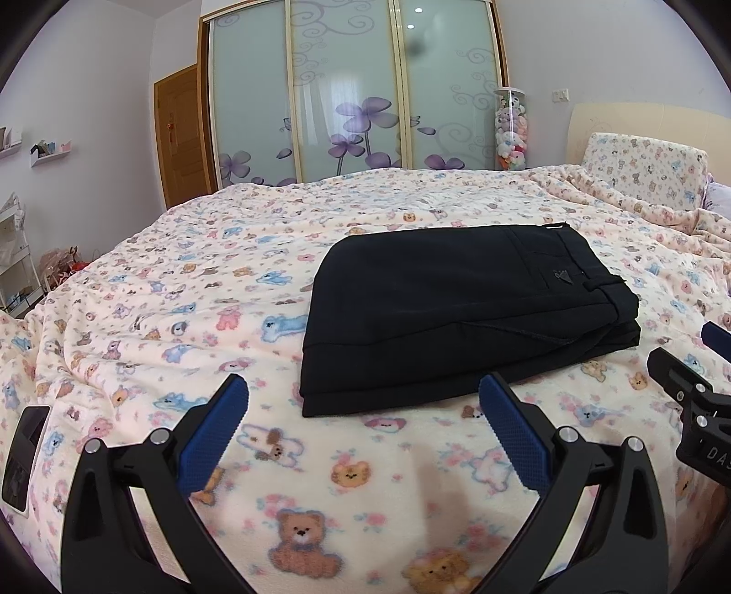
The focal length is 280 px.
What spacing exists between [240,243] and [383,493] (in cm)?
48.1

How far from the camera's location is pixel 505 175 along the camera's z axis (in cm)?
98.0

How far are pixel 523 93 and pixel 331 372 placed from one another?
2.341 m

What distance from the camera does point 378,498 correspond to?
113 mm

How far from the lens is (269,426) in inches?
6.35

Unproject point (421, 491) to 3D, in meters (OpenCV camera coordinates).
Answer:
(0.028, 0.097, 0.115)

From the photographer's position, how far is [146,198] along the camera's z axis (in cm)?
226.9

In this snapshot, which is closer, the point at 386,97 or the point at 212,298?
the point at 212,298

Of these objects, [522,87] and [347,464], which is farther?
[522,87]

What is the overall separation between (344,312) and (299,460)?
0.392ft

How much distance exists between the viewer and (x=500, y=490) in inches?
4.12

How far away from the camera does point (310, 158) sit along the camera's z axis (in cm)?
195.1

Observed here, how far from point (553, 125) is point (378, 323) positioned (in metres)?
2.009

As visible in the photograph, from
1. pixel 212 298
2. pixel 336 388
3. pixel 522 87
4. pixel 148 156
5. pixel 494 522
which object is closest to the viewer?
pixel 494 522

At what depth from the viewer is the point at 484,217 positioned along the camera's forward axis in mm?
482

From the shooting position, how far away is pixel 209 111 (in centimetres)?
164.9

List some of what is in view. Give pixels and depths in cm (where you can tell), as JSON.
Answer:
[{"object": "sliding-door wardrobe", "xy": [352, 86], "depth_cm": 167.5}, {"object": "teddy-bear bedspread", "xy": [182, 293], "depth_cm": 33.1}, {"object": "dark phone", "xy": [24, 453]}]

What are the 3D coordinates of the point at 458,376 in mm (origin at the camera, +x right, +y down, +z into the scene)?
(61, 51, 174)
